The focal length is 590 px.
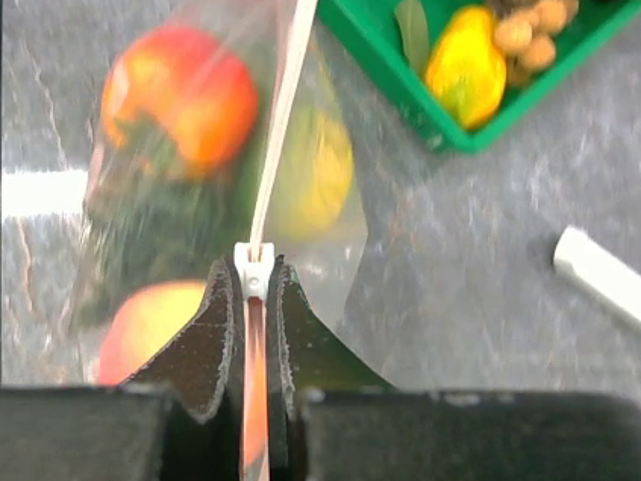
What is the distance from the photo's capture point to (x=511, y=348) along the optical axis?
49.3 cm

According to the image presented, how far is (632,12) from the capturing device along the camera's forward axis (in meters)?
0.50

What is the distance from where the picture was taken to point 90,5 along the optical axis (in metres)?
0.45

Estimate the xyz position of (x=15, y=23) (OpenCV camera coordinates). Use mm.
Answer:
(-237, -168, 430)

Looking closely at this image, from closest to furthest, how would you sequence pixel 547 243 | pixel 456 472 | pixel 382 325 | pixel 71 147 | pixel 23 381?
pixel 456 472, pixel 23 381, pixel 71 147, pixel 382 325, pixel 547 243

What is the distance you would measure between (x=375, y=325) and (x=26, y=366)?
10.01 inches

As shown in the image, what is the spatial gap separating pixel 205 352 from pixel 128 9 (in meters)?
0.44

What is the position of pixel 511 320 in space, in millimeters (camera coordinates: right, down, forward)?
(152, 64, 497)

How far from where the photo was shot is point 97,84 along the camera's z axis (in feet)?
1.44

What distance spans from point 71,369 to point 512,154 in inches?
15.49

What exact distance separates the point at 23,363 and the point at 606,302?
456mm

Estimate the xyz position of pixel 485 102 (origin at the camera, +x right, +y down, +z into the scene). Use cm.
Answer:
(12.3, -10.4, 45.1)

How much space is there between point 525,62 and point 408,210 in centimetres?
14.5

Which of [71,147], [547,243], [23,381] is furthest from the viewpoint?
[547,243]

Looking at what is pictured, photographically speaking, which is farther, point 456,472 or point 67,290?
point 67,290

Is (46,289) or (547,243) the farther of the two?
(547,243)

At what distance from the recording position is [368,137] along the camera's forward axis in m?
0.49

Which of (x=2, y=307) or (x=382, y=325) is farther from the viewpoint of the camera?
(x=382, y=325)

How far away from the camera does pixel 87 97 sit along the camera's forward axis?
43.5cm

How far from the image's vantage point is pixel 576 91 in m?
0.55

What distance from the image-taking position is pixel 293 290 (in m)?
0.13

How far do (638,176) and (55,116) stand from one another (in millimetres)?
501

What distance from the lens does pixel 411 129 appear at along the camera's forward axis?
0.50 m
